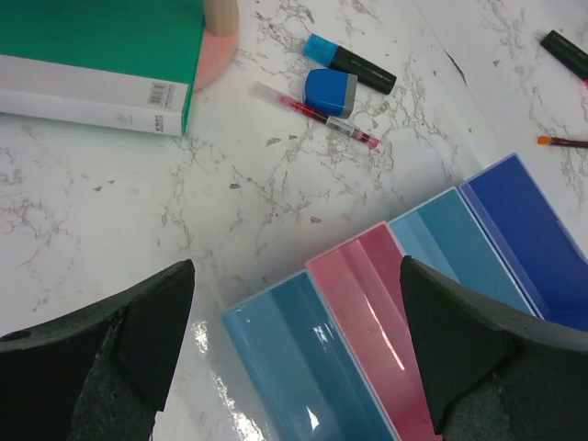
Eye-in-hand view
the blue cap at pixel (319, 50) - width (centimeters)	3
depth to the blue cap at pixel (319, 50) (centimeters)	38
